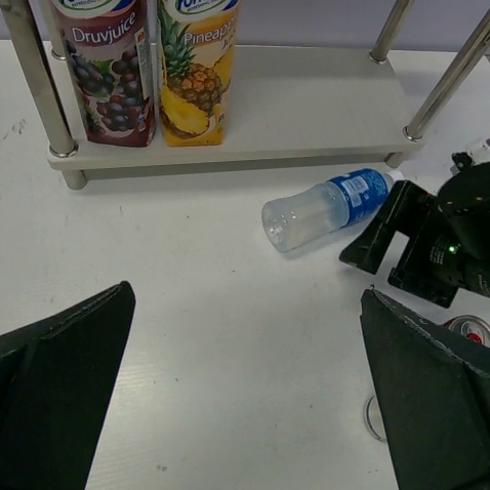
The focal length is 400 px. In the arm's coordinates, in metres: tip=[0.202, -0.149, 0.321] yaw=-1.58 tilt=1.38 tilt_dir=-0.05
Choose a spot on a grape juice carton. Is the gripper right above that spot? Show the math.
Grape juice carton: at (105, 33)
Going straight down, the gripper lands at: (194, 403)
Offset right in the image ≈ -0.111 m
Offset up in the image ≈ 0.260 m
Image right, in the arm's axes = (cos(yaw), sin(yaw)) = (cos(-1.58), sin(-1.58)) = (-0.009, -1.000)
Image up, in the arm's axes = (-sin(yaw), cos(yaw)) = (1.000, -0.009)
Move = offset right · image right + offset up · image up = -0.111 · (-0.009, -1.000) + 0.260 · (1.000, -0.009) = (0.261, 0.109) m
Goal = tip + move = (0.202, -0.149) + (0.261, 0.109) = (0.463, -0.040) m
Distance to move = √(0.261² + 0.109²) = 0.283 m
Lined up (within 0.02 m)? 0.283 ≥ 0.02, so no
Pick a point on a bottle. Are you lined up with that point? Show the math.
Bottle: at (343, 200)
Going straight down, the gripper lands at: (194, 403)
Offset right in the image ≈ 0.161 m
Offset up in the image ≈ 0.238 m
Image right, in the arm's axes = (cos(yaw), sin(yaw)) = (cos(-1.58), sin(-1.58)) = (-0.009, -1.000)
Image up, in the arm's axes = (-sin(yaw), cos(yaw)) = (1.000, -0.009)
Move = offset right · image right + offset up · image up = 0.161 · (-0.009, -1.000) + 0.238 · (1.000, -0.009) = (0.237, -0.163) m
Goal = tip + move = (0.202, -0.149) + (0.237, -0.163) = (0.439, -0.312) m
Distance to move = √(0.237² + (-0.163)²) = 0.288 m
Lined up (within 0.02 m)? 0.288 ≥ 0.02, so no
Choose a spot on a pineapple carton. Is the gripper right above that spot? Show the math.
Pineapple carton: at (196, 28)
Going straight down, the gripper lands at: (194, 403)
Offset right in the image ≈ -0.038 m
Offset up in the image ≈ 0.278 m
Image right, in the arm's axes = (cos(yaw), sin(yaw)) = (cos(-1.58), sin(-1.58)) = (-0.009, -1.000)
Image up, in the arm's axes = (-sin(yaw), cos(yaw)) = (1.000, -0.009)
Move = offset right · image right + offset up · image up = -0.038 · (-0.009, -1.000) + 0.278 · (1.000, -0.009) = (0.278, 0.035) m
Goal = tip + move = (0.202, -0.149) + (0.278, 0.035) = (0.480, -0.114) m
Distance to move = √(0.278² + 0.035²) = 0.280 m
Lined up (within 0.02 m)? 0.280 ≥ 0.02, so no
